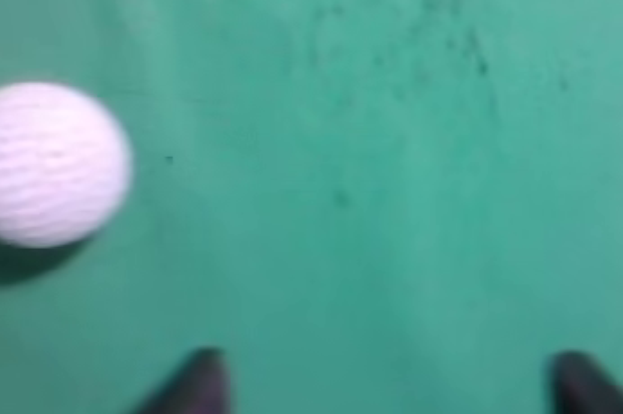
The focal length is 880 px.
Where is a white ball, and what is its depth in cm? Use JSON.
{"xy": [38, 157], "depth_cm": 20.3}
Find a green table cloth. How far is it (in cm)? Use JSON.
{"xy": [499, 62], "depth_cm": 24.1}
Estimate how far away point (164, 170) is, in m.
0.24
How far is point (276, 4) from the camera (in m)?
0.24
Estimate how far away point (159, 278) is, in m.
0.24
